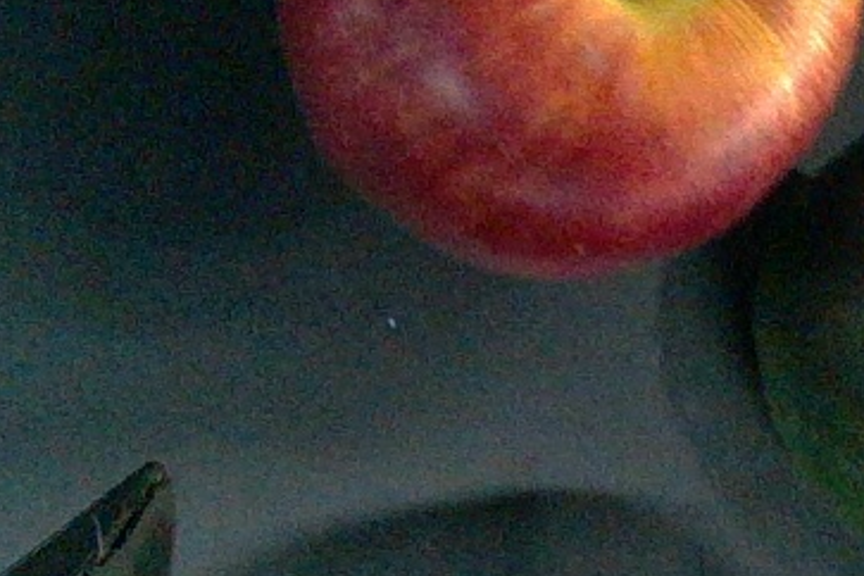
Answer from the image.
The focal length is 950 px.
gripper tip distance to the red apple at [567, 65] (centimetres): 5
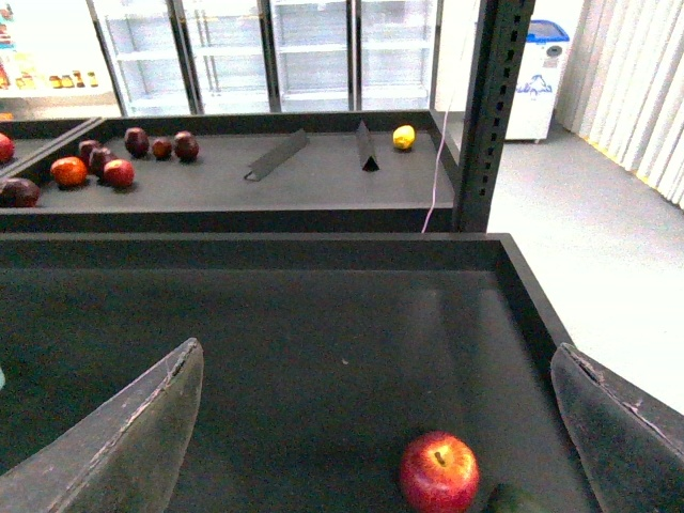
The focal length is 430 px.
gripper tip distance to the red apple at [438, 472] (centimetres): 38
